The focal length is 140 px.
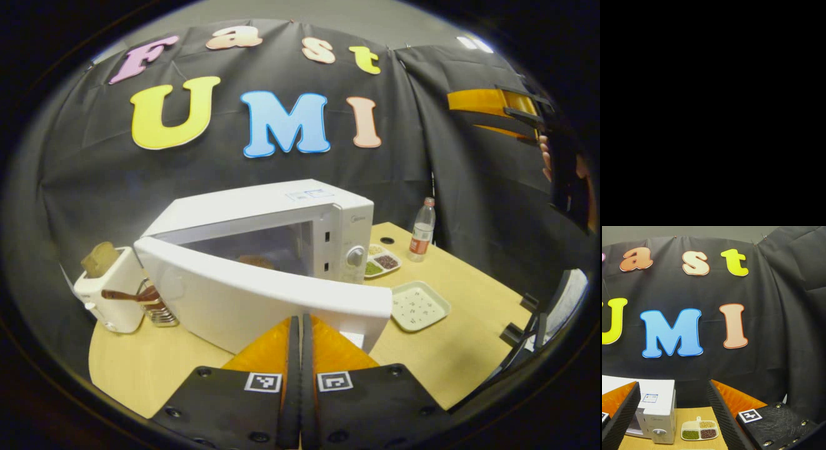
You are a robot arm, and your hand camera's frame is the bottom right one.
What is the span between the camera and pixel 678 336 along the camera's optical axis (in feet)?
2.294

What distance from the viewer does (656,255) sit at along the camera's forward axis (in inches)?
25.40

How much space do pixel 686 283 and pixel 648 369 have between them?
609mm

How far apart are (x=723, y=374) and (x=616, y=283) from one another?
35.59 inches

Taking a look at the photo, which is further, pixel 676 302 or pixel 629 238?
pixel 629 238

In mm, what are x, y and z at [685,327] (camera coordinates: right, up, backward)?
(-157, 66, -710)

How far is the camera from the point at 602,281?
1.763 feet

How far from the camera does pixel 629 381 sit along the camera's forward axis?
0.456 meters

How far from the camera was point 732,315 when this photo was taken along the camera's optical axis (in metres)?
0.791

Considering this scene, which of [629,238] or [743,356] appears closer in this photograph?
[743,356]

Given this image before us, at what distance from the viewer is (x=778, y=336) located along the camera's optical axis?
2.571 feet

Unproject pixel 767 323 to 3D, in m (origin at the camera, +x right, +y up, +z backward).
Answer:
(0.355, 0.098, -0.822)

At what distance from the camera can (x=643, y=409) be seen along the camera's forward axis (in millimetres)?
298

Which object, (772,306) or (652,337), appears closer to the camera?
(652,337)

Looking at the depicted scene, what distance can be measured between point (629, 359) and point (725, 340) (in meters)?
0.561

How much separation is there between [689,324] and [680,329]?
61mm

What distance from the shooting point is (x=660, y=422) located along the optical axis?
29.6cm

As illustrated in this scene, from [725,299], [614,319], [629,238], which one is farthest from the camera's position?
[629,238]

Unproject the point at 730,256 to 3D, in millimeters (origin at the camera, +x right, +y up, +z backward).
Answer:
(167, 651, -808)

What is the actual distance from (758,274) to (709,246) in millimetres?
426

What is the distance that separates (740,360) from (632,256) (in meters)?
1.036

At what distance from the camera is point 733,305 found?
794 mm

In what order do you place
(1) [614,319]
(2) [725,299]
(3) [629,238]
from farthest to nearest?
1. (3) [629,238]
2. (2) [725,299]
3. (1) [614,319]
